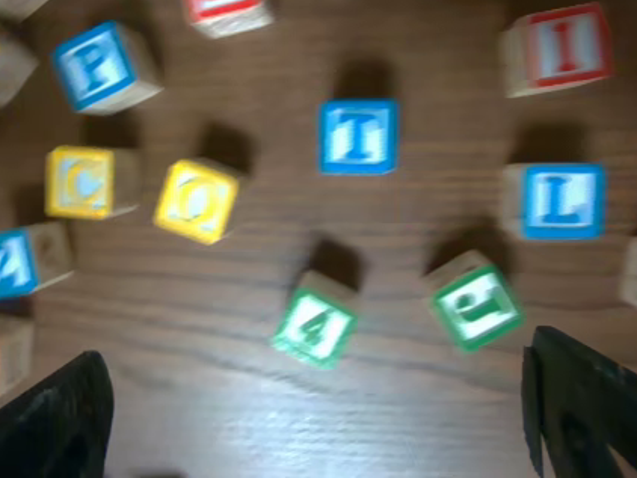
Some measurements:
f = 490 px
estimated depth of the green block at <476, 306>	21 centimeters.
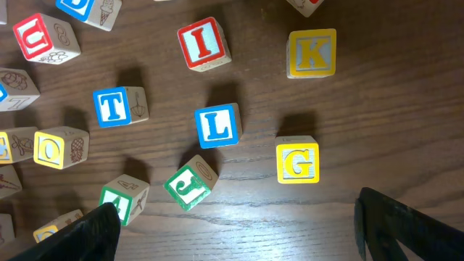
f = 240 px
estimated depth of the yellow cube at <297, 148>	17 centimeters.
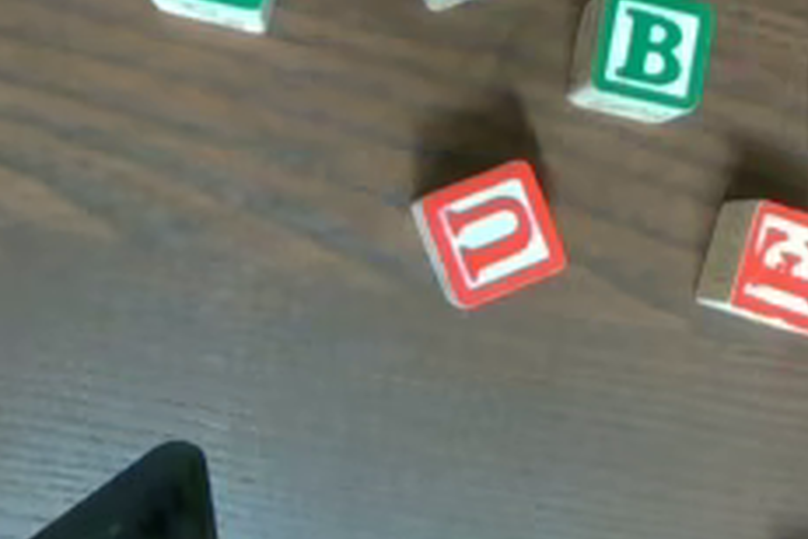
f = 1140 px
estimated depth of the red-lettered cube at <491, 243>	29 centimeters.
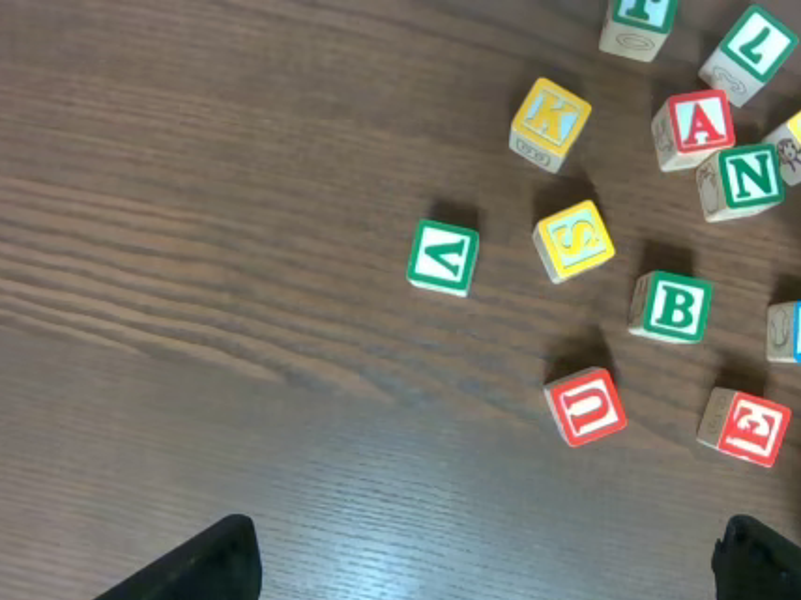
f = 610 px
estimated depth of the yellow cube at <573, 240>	29 centimeters.
